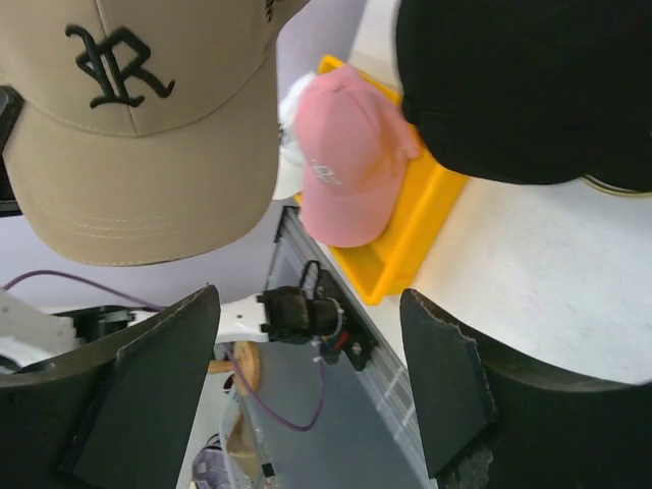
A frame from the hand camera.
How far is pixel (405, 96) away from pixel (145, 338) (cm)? 19.4
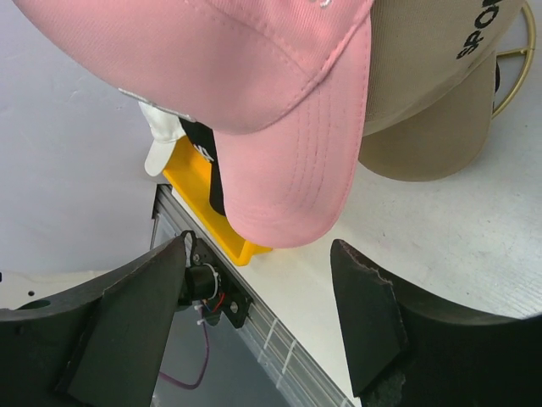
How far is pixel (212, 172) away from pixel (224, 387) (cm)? 39.7
